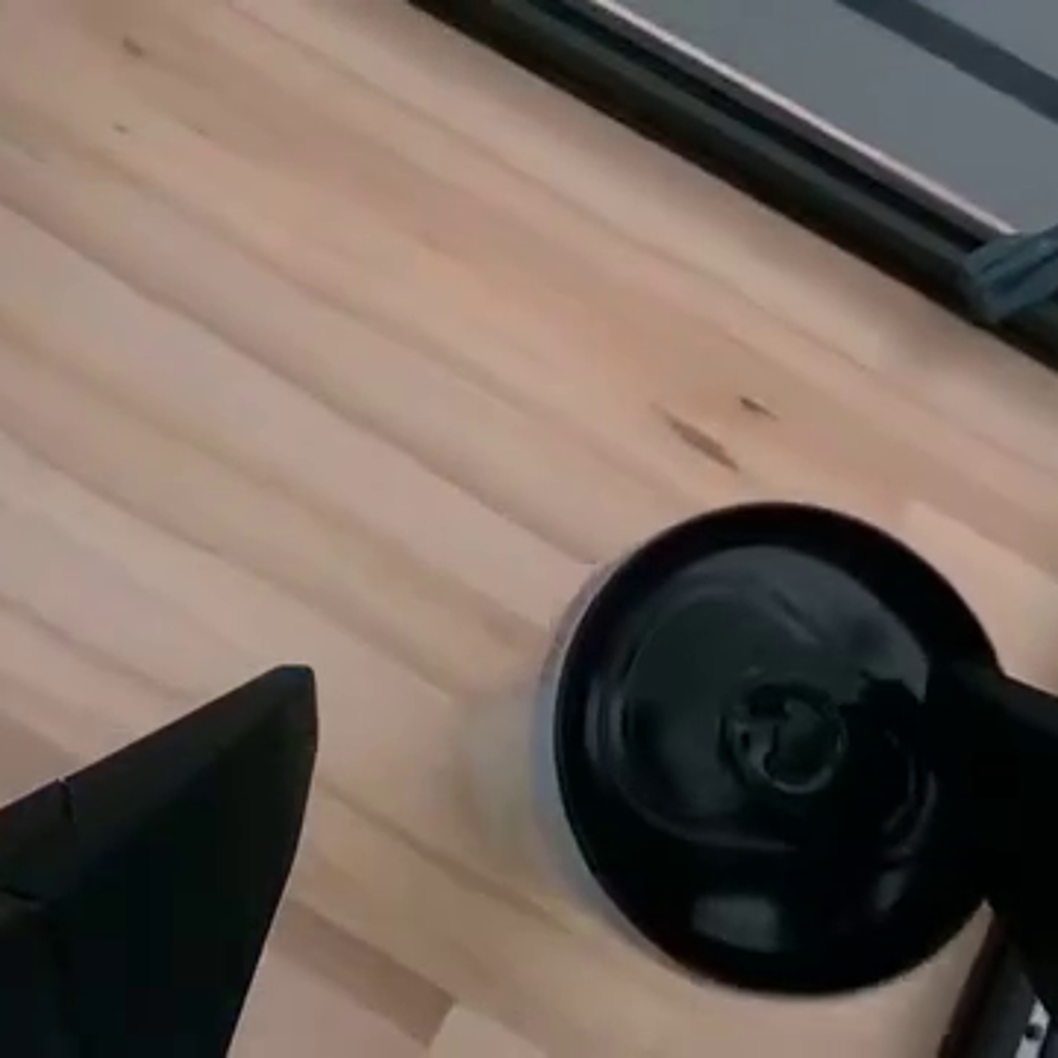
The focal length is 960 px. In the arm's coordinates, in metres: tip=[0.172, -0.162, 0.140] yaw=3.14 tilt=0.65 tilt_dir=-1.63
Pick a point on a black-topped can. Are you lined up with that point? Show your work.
Black-topped can: at (709, 762)
Going straight down, the gripper lands at: (633, 693)
Gap right in the image ≈ 0.008 m
Gap up in the image ≈ -0.007 m
Image right, in the arm's axes = (cos(yaw), sin(yaw)) = (cos(3.14), sin(3.14)) = (-1.000, 0.002)
Image up, in the arm's axes = (-sin(yaw), cos(yaw)) = (-0.002, -1.000)
Move = gap right · image right + gap up · image up = 0.008 · (-1.000, 0.002) + (-0.007) · (-0.002, -1.000) = (-0.008, 0.007) m
Target = tip + move = (0.172, -0.162) + (-0.008, 0.007) = (0.164, -0.155) m
Distance to move = √((-0.008)² + 0.007²) = 0.011 m
Lined up (within 0.02 m)? 0.011 < 0.02, so yes
